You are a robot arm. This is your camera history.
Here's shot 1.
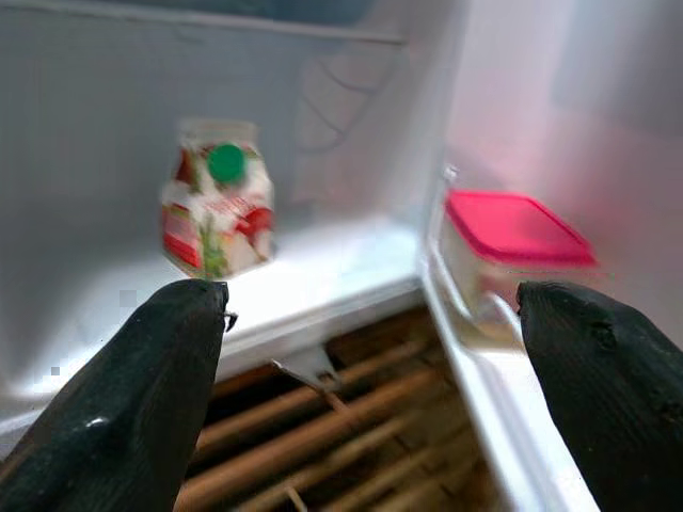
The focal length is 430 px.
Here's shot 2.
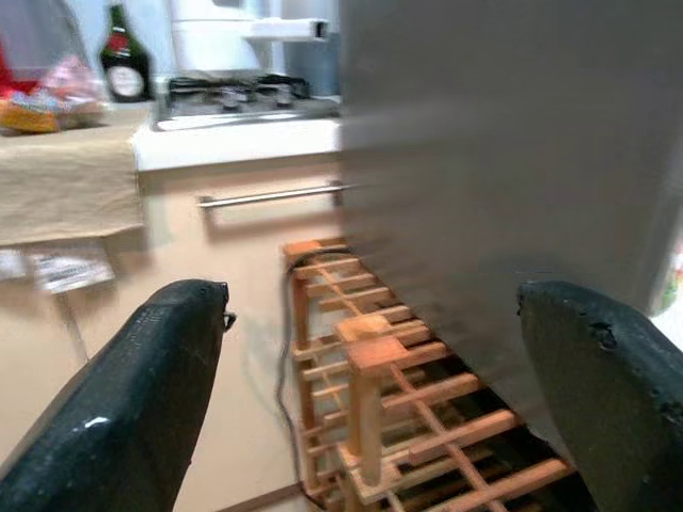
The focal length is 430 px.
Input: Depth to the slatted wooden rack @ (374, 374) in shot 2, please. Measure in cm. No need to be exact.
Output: 40
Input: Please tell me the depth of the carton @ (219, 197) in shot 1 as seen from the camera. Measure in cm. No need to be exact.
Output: 32
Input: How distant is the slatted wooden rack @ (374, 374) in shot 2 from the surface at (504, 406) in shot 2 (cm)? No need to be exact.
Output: 11
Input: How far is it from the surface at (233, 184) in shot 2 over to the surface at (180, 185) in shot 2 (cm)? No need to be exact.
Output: 6
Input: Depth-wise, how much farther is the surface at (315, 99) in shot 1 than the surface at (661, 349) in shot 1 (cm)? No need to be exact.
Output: 39
